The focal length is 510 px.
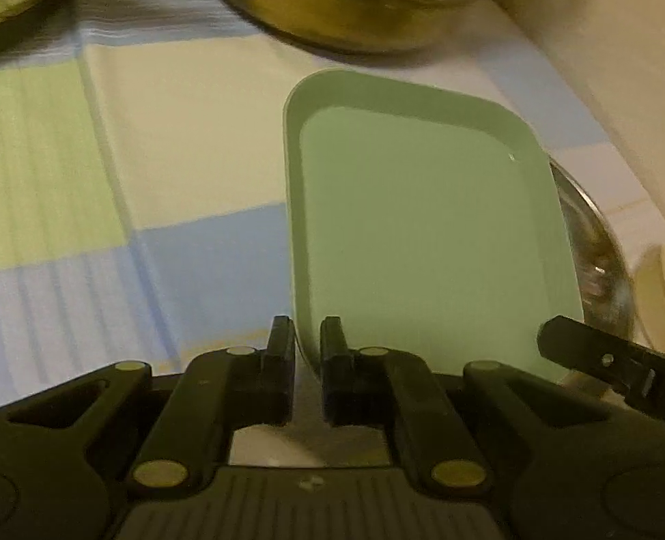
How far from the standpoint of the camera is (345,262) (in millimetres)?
192

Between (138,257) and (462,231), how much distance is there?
16.1cm

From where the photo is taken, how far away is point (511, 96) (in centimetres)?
43.2

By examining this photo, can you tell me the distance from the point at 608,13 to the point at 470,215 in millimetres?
388

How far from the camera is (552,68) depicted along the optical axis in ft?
1.617

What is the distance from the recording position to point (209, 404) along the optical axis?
83 millimetres

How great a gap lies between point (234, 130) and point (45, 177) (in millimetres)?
121

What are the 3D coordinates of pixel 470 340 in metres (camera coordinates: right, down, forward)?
(0.054, 0.029, 0.195)

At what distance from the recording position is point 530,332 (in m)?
0.204

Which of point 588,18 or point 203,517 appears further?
point 588,18

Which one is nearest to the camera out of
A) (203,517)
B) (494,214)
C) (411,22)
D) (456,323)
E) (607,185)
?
(203,517)

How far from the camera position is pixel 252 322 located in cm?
25.7

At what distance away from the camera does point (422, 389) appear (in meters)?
0.091

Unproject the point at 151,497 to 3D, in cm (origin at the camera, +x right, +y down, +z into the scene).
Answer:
(-2.3, 3.0, 5.9)

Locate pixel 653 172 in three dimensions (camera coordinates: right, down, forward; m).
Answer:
(0.333, -0.090, 0.446)

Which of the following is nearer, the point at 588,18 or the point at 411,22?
the point at 411,22

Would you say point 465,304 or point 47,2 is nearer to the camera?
point 465,304

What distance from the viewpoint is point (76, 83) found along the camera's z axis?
0.281 m

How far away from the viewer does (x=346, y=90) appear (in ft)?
0.707

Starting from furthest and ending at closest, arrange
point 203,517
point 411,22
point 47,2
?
1. point 411,22
2. point 47,2
3. point 203,517

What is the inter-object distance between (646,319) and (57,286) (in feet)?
1.325

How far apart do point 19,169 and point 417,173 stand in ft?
0.708

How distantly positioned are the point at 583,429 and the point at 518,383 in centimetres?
2.1
